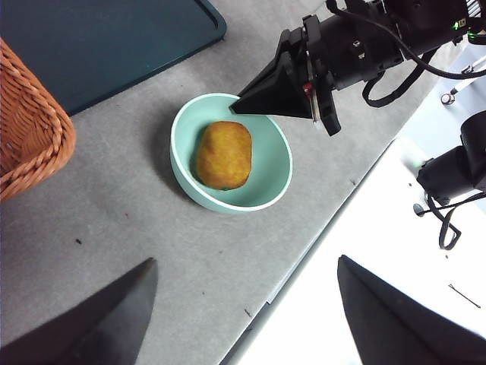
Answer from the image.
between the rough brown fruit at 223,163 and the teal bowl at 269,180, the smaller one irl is the rough brown fruit.
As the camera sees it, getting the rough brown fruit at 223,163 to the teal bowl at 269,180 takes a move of 4.4 cm right, 1.5 cm down and 2.8 cm forward.
